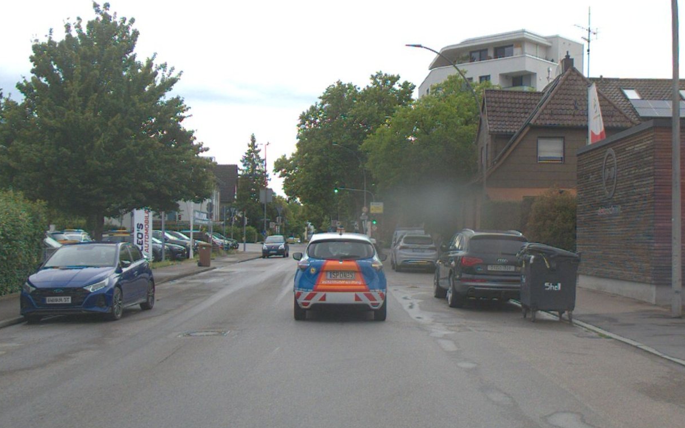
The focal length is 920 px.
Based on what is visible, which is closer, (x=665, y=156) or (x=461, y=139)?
(x=665, y=156)

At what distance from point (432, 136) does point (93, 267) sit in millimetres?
37094

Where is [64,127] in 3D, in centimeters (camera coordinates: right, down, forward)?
(-890, -265, 2967)

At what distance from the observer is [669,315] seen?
18.1 metres

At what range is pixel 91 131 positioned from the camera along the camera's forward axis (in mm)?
29838

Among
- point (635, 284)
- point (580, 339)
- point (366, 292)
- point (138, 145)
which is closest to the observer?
point (580, 339)

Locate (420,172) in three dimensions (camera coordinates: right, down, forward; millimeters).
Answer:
(4528, -2301, 53128)

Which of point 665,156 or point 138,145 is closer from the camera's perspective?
point 665,156

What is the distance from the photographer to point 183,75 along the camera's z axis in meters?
31.6

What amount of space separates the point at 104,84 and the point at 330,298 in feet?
62.0

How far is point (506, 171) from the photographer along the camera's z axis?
42373 mm

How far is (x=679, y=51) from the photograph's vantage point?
17676 mm

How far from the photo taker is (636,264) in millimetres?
21460

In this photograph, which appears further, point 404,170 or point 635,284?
point 404,170

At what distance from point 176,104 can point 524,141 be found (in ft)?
58.5

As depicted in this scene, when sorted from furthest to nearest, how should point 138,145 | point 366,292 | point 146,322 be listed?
point 138,145
point 146,322
point 366,292

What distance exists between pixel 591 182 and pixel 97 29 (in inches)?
720

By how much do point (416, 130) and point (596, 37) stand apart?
11.0m

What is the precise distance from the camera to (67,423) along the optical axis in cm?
791

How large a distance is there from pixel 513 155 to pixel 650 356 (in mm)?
30098

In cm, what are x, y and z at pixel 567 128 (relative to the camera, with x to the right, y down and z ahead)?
(1044, -379, 4224)

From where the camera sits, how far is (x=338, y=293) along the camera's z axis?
15.8 m

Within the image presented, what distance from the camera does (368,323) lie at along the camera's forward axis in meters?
16.3
